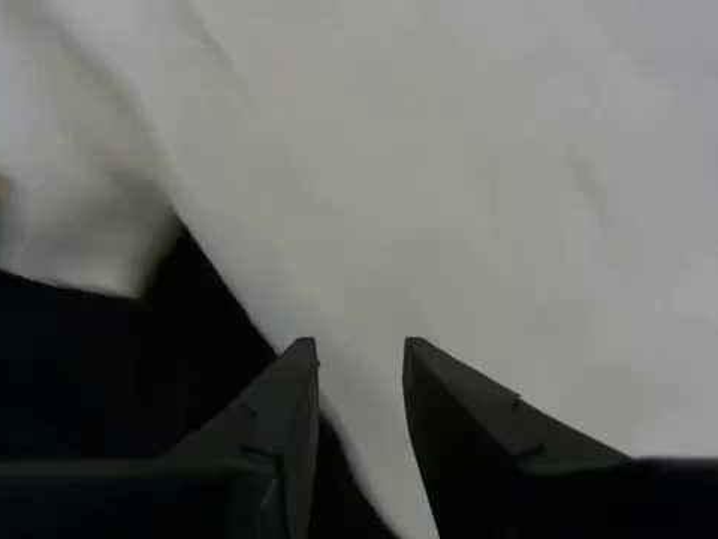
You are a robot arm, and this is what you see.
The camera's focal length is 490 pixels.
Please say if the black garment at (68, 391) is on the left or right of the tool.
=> left
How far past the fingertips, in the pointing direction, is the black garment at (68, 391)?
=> about 67 millimeters
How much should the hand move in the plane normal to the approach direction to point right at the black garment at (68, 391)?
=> left: 113 millimeters; down: 54 millimeters
